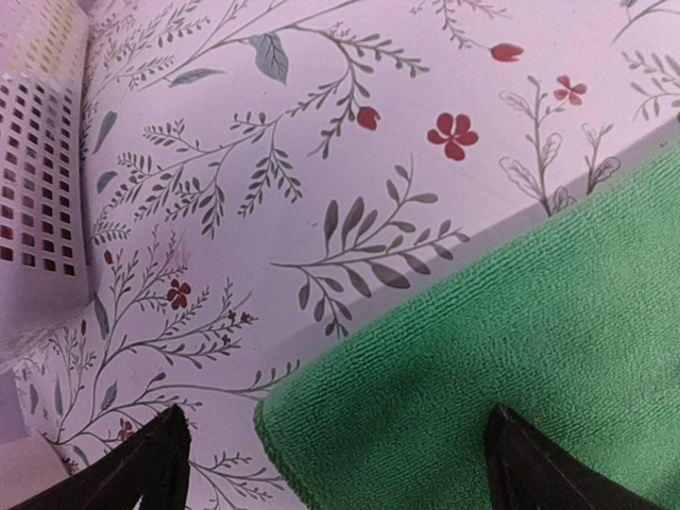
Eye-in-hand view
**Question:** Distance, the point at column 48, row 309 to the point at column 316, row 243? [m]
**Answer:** 0.139

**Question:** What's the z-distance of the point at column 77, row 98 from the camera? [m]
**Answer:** 0.199

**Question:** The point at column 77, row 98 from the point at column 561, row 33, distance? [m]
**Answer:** 0.289

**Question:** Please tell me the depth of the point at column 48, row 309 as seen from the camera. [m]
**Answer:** 0.138

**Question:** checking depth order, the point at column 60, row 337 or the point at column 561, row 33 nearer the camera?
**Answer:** point at column 561, row 33

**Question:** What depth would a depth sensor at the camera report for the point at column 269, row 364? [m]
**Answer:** 0.127

